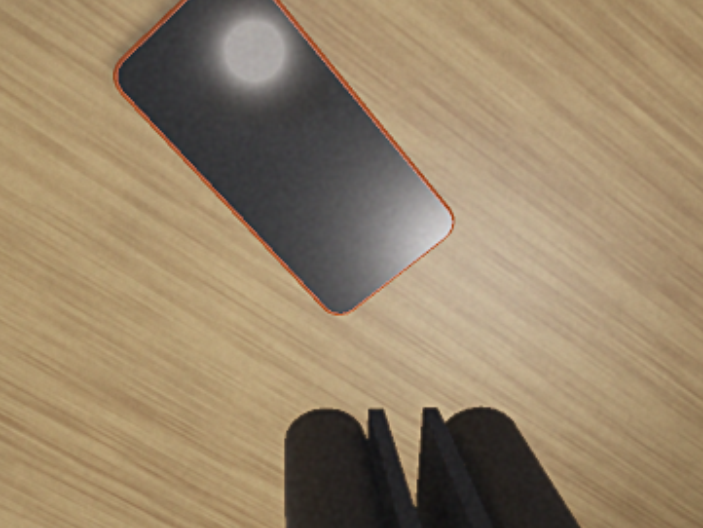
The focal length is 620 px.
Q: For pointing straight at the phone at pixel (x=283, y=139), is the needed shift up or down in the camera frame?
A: up
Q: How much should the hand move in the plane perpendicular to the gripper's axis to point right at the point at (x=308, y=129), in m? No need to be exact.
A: 0.00 m left, then 0.02 m up
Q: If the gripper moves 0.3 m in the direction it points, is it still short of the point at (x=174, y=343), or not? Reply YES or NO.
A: NO
